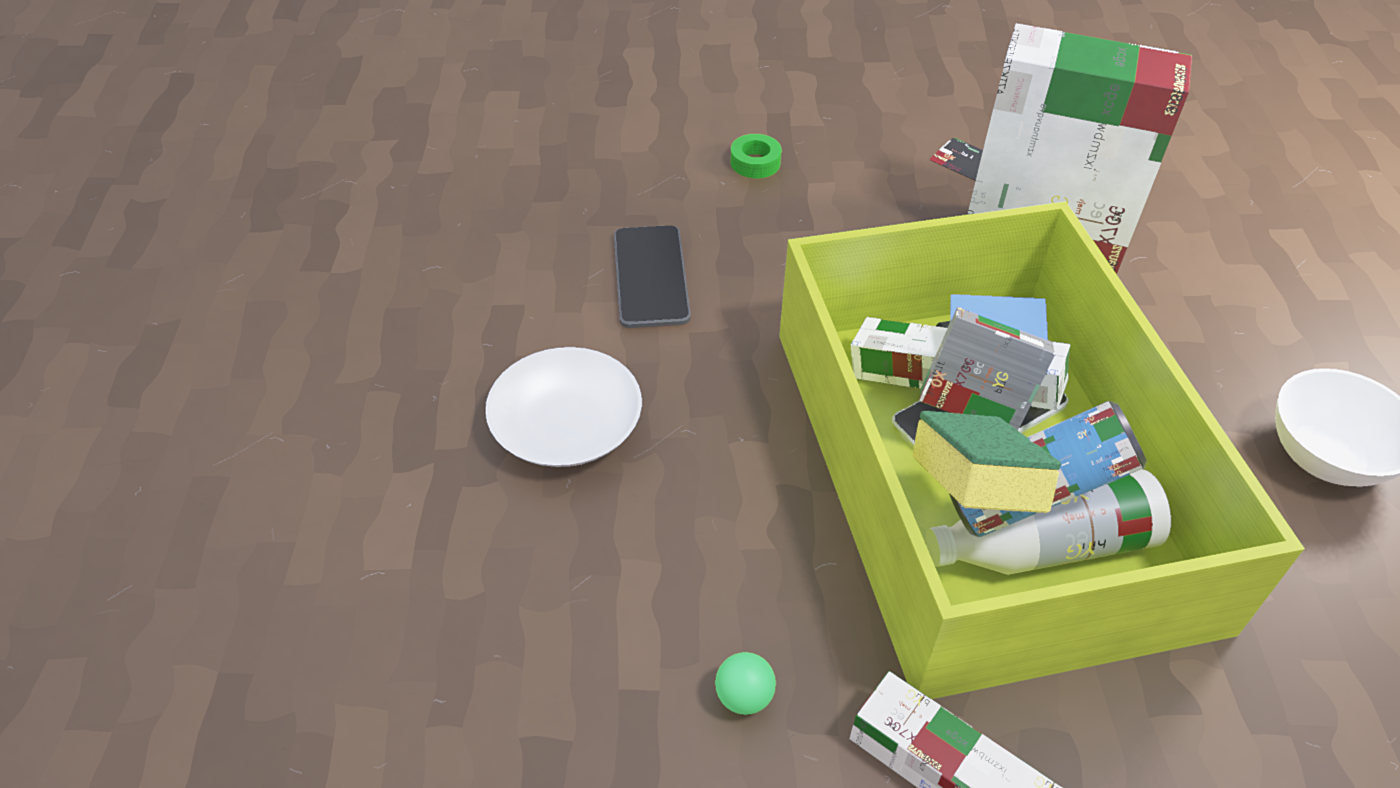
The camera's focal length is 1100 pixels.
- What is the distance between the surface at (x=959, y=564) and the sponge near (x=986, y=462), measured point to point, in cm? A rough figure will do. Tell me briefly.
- My estimate is 16cm.
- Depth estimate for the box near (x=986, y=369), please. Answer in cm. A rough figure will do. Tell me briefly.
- 88cm, roughly.
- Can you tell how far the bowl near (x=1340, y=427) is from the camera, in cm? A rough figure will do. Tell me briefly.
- Close to 97cm.
